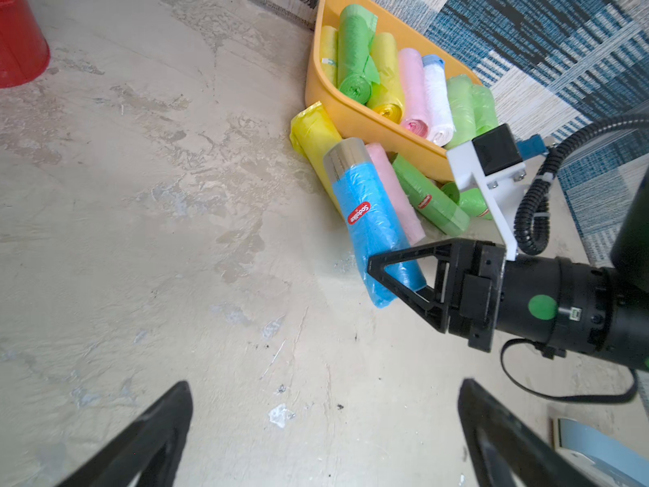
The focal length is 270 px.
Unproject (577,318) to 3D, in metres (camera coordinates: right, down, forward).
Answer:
(0.157, 0.043, 0.168)

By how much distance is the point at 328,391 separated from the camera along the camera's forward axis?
0.271 meters

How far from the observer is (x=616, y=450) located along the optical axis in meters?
0.349

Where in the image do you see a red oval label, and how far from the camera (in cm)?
[359,212], 25.5 cm

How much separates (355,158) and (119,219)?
0.716ft

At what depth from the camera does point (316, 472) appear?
24.5cm

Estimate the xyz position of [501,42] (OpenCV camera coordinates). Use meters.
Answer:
(0.334, -0.355, 0.499)

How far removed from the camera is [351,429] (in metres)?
0.268

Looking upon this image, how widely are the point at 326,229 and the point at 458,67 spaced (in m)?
0.417

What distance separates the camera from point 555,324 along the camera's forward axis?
6.82 inches

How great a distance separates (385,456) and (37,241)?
0.351m

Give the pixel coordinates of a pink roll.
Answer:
(400,202)

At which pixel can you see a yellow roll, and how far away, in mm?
(315, 134), 322 mm

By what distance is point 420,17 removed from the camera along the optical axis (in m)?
0.468

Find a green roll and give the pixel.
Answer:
[444, 210]

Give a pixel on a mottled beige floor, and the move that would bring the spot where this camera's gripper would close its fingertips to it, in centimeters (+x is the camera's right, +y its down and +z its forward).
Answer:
(118, 253), offset (-17.5, -4.1, 13.5)

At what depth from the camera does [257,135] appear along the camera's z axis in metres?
0.331

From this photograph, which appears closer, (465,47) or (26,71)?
(26,71)

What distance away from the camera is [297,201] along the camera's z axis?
1.065ft

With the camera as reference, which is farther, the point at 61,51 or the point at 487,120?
the point at 487,120

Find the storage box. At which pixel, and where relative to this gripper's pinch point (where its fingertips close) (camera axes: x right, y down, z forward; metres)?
[355, 110], offset (0.037, -0.199, 0.230)

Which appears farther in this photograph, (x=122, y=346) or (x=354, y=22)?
(x=354, y=22)

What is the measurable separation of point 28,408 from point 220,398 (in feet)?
0.395
